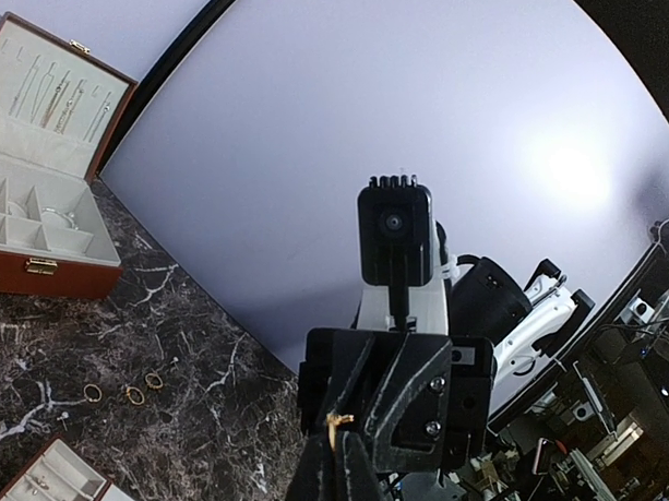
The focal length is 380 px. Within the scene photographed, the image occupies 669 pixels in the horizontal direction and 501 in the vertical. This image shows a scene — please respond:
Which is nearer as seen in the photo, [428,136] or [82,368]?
[82,368]

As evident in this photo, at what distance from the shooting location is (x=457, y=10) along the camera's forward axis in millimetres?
592

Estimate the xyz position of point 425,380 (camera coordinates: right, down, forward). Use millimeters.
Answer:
(38, 54, 148)

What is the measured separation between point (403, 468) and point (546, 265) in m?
0.385

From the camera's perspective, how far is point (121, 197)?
715mm

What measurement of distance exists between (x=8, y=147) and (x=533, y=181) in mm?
847

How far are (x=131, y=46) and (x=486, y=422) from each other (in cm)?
73.1

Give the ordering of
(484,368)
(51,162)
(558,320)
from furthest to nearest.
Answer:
(51,162) > (558,320) > (484,368)

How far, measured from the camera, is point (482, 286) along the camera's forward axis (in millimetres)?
246

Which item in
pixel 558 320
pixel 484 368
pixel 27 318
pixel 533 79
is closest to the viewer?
pixel 484 368

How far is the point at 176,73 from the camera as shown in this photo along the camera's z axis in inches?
26.17

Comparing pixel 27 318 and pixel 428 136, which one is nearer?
pixel 27 318

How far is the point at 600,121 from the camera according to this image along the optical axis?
59.1 cm

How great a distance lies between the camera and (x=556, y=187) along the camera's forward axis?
2.051 feet

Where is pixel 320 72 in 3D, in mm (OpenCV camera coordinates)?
(-25, -328, 640)

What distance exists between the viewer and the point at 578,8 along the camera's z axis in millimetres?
554

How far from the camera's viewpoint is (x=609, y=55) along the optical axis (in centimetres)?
56.2

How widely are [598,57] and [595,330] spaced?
56.6 cm

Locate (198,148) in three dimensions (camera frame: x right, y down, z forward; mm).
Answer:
(-267, -199, 684)

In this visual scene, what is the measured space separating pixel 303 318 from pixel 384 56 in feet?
1.696

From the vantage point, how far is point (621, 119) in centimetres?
58.3

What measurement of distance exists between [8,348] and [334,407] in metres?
0.345
